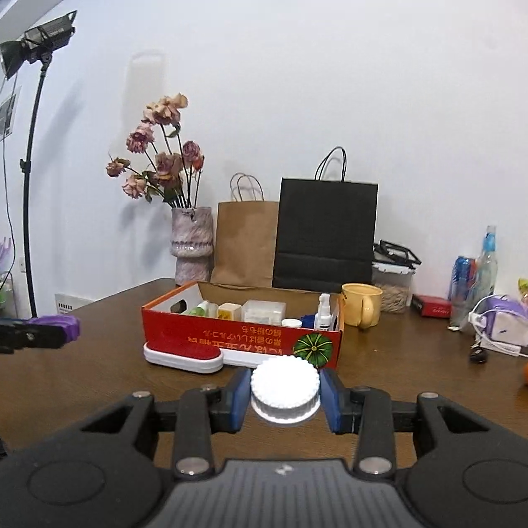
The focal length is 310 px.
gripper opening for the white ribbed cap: 1.0 inches.
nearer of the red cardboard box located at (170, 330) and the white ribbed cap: The white ribbed cap.
